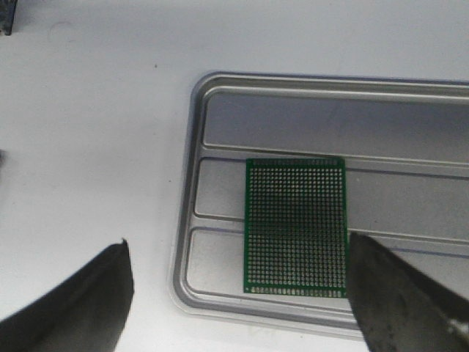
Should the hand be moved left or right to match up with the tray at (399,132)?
Right, as far as I can tell.
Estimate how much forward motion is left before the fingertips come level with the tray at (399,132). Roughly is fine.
About 0.12 m, forward only.
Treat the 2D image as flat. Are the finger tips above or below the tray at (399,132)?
The finger tips appear below the tray at (399,132) in the 2D image.
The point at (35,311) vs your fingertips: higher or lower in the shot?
In the shot, the point at (35,311) appears lower than the fingertips.
